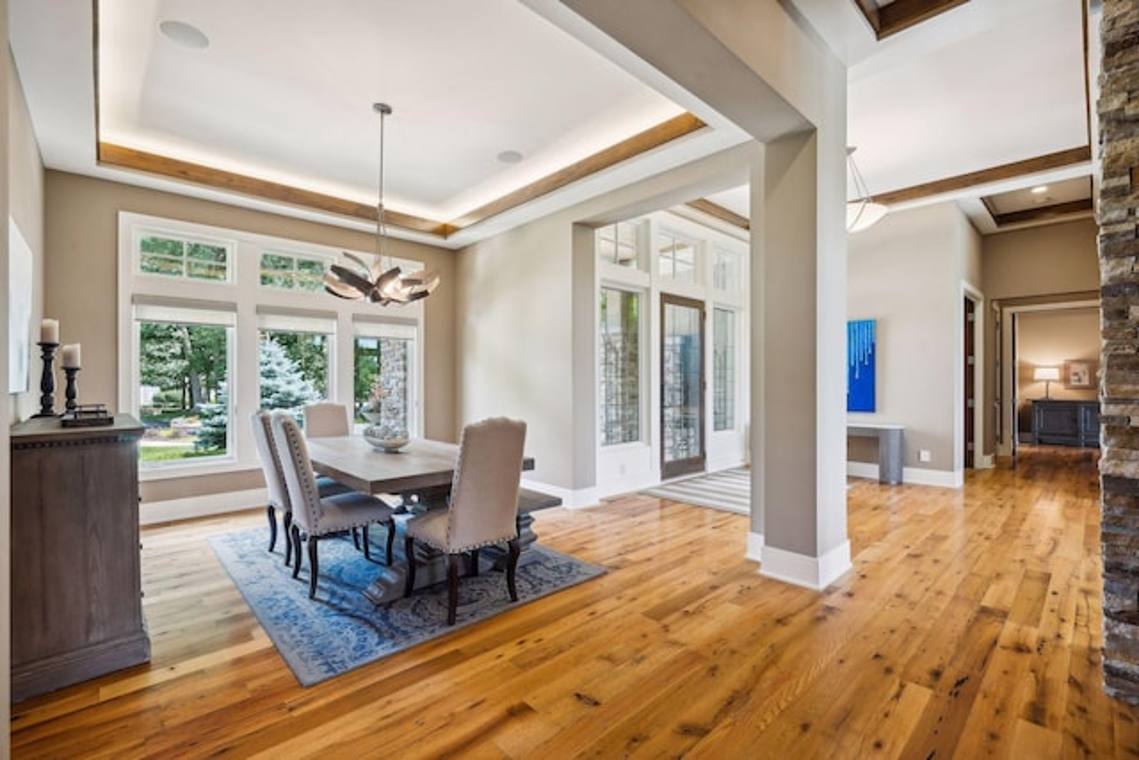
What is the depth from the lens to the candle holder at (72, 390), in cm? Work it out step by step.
Edges: (71, 367), (72, 411)
Actual span across the line of sight ≈ 22.1 cm
Apparent span = √((72 − 71)² + (411 − 367)²) = 44 px
Focal length ≈ 530 px
Distance = focal length × actual span ÷ apparent span = 530 × 22.1 ÷ 44 = 266.2 cm
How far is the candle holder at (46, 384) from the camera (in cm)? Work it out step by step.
Edges: (48, 342), (43, 417)
Actual span across the line of sight ≈ 37.8 cm
Apparent span = √((48 − 43)² + (417 − 342)²) = 75 px
Distance = focal length × actual span ÷ apparent span = 530 × 37.8 ÷ 75 = 267.1 cm
